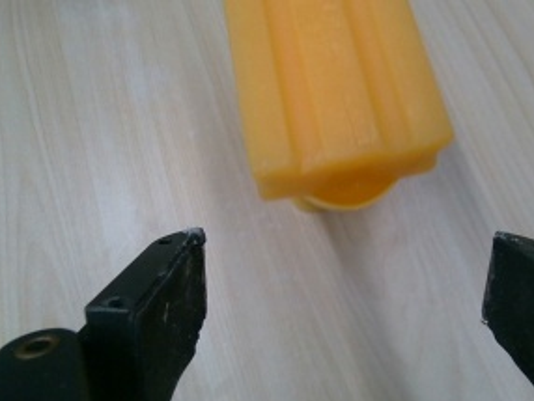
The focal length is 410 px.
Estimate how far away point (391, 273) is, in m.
0.21
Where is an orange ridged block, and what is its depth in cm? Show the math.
Location: (348, 125)
Opposite edges: (242, 111), (436, 82)
Size in the image = √((436 − 242)² + (111 − 82)²) = 196 px
True size ≈ 7.0 cm
Depth = focal length × true size ÷ size in the image = 410 × 7.0 ÷ 196 = 14.6 cm
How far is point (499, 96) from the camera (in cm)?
24.1
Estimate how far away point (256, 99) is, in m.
0.14
